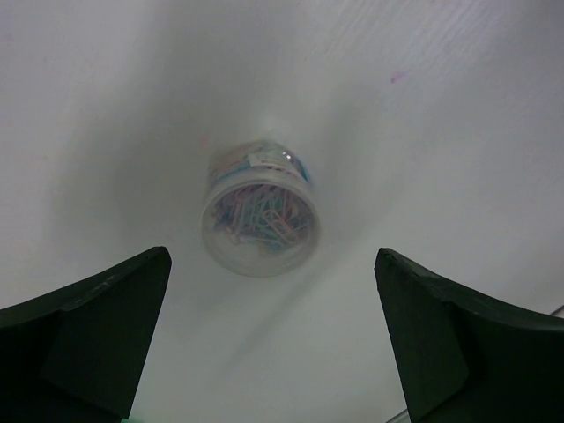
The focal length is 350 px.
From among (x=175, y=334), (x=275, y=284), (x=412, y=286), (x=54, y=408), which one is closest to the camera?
(x=54, y=408)

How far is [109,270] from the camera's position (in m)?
0.113

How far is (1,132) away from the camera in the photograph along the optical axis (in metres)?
0.174

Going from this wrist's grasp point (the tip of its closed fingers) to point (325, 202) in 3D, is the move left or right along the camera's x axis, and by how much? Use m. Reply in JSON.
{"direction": "right", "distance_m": 0.031}

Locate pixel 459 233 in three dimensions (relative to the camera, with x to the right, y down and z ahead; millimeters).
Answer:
(122, 12, 238)

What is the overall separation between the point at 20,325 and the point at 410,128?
0.187m

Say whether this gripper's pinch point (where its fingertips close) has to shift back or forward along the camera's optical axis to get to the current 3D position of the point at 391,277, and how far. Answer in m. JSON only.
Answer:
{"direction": "back", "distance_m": 0.021}

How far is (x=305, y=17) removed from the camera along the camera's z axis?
156 mm

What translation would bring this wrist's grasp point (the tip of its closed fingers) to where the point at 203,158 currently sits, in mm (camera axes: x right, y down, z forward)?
(-39, -49, 41)

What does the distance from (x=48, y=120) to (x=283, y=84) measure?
120mm

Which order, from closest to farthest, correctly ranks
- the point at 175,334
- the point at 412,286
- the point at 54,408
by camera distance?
the point at 54,408
the point at 412,286
the point at 175,334

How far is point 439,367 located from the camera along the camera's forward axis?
3.51 inches

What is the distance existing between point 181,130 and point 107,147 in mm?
41

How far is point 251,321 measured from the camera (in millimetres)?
273

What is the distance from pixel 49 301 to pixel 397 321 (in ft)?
0.351

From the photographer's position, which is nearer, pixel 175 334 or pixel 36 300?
pixel 36 300

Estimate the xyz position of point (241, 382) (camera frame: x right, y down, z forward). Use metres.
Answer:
(-0.041, 0.157, 0.323)

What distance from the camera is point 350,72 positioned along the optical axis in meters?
0.171

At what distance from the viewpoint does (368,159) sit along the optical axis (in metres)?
0.200

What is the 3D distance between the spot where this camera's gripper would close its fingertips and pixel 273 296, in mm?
118

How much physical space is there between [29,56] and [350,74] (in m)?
0.150

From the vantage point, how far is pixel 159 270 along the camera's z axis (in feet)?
0.459

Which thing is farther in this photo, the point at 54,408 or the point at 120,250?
the point at 120,250

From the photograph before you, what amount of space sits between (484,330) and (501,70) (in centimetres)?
16.2

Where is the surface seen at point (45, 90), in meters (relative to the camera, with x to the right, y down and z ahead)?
(-0.115, -0.061, 0.164)

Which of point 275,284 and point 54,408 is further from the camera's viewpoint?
point 275,284

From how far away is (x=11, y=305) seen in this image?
243mm
